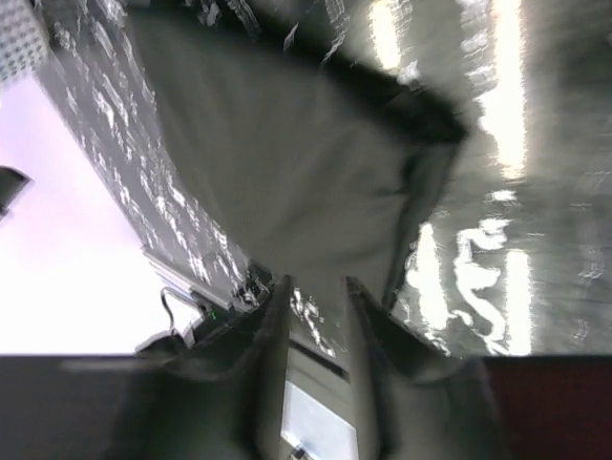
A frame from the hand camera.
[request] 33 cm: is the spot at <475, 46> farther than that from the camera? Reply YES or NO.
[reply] NO
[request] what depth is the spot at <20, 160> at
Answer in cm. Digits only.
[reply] 70.2
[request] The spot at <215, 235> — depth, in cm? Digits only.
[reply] 50.7
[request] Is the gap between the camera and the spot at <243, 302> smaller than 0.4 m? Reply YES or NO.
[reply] NO
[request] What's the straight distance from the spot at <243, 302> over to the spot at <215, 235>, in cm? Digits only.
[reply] 13.2
